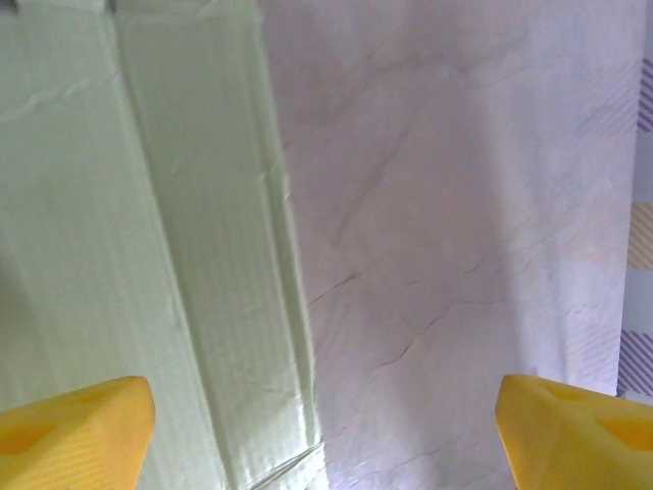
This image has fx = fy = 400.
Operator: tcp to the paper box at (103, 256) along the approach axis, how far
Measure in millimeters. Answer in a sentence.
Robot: Along where the gripper points, the separation between its tips and the paper box at (103, 256) is 18 mm.
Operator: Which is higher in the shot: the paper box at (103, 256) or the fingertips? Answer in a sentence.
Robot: The paper box at (103, 256) is higher in the shot.
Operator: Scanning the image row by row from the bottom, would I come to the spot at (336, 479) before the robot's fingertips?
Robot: Yes.
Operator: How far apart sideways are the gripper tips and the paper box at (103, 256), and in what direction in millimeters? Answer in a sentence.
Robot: The side offset from the fingertips to the paper box at (103, 256) works out to 53 mm left.
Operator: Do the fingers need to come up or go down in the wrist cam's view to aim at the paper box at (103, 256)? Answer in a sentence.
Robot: In the wrist camera image, pointing straight at the paper box at (103, 256) requires the gripper to move up.
